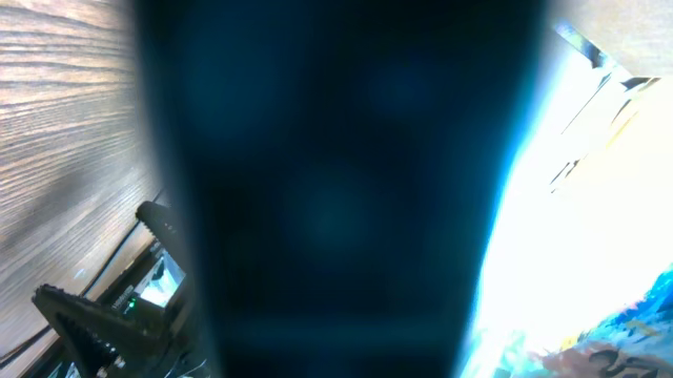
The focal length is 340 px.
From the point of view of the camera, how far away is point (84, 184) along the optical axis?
9.52 inches

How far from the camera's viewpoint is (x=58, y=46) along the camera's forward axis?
0.501 feet

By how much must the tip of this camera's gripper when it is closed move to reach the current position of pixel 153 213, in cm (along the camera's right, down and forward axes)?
(-15.8, -1.3, 19.7)

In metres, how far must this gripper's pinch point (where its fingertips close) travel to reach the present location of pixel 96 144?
0.218

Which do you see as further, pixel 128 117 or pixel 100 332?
pixel 128 117

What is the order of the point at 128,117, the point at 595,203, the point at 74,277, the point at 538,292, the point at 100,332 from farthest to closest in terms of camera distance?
the point at 538,292
the point at 595,203
the point at 74,277
the point at 128,117
the point at 100,332

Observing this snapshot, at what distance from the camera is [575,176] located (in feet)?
3.198

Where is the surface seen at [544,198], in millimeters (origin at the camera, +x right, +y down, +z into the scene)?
(616, 27, 1013)

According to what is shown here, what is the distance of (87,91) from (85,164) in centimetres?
6.2

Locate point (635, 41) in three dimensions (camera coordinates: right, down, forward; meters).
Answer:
(0.618, -0.309, 0.702)

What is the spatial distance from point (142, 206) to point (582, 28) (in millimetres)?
914

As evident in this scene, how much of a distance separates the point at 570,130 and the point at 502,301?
60.0cm

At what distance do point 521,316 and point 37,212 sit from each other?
4.344ft

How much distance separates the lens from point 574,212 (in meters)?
1.008

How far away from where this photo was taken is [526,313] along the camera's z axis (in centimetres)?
115.5

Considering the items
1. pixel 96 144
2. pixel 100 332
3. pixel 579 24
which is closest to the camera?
pixel 100 332

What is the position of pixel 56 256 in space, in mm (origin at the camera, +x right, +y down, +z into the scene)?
(-215, 51, 257)

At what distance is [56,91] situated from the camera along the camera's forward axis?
0.546 ft

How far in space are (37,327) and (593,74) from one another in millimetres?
1164

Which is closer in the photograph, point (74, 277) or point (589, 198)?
point (74, 277)

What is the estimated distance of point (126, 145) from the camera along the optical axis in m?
0.273

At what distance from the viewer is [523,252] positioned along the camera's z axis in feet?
3.561

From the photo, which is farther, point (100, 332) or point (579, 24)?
point (579, 24)

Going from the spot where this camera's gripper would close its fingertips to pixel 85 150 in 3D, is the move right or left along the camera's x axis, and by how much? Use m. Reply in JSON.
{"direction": "left", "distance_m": 0.163}

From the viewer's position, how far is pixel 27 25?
5.24 inches

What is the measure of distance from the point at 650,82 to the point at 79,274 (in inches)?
47.93

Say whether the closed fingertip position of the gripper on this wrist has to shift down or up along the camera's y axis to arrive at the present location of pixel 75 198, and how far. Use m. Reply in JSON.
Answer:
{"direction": "up", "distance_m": 0.027}
